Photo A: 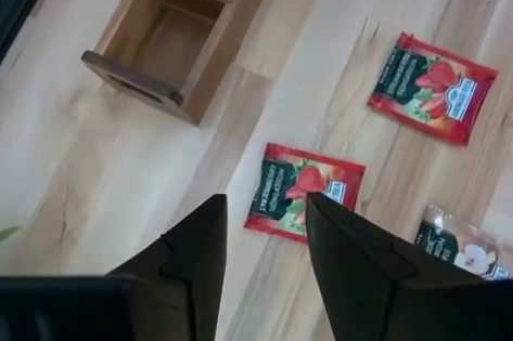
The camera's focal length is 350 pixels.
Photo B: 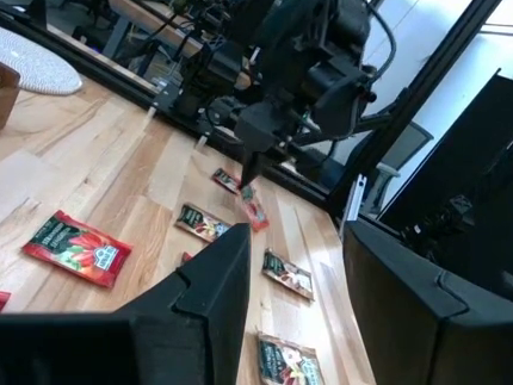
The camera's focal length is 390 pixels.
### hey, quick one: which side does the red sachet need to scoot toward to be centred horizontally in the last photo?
right

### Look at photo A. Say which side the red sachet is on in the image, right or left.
right

